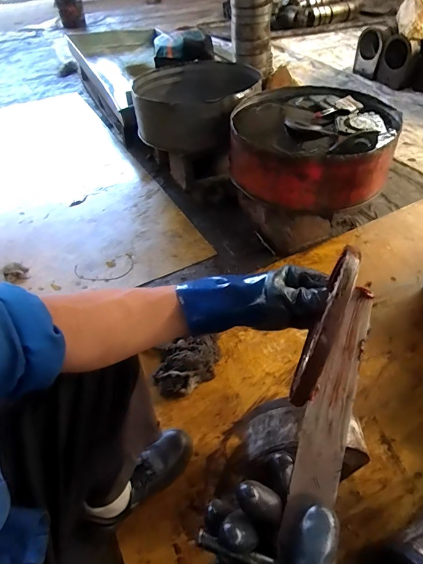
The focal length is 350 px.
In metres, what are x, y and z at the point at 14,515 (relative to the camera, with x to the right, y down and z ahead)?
(-0.221, 0.261, 0.395)

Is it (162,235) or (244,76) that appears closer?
(162,235)

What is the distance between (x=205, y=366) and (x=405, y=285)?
27.83 inches

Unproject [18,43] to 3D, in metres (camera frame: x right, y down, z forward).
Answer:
(-1.232, -1.518, 2.245)

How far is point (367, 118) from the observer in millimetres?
1136

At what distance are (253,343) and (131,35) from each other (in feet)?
6.931

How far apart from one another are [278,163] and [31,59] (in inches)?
79.20

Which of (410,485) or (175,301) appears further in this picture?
(410,485)

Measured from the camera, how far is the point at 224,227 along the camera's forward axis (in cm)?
131.8

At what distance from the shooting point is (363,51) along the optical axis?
7.203 feet

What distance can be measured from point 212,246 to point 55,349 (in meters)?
0.902

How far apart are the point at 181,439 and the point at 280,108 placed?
111.2cm

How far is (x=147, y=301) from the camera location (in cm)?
43.1

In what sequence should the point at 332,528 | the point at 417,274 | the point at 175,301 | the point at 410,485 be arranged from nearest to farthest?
the point at 332,528 < the point at 175,301 < the point at 410,485 < the point at 417,274

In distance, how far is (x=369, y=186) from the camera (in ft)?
3.503

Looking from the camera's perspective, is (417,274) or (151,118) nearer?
(417,274)

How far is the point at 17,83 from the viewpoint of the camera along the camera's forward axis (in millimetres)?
2043

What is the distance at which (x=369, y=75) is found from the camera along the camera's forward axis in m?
2.178

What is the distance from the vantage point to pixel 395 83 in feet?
6.831

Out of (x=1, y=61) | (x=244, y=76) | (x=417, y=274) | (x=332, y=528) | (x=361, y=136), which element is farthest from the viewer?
(x=1, y=61)

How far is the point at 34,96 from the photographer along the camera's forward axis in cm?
196.7

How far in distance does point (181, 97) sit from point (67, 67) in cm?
109.5

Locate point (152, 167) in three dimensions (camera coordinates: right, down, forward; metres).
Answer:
(-0.268, -0.523, 1.607)
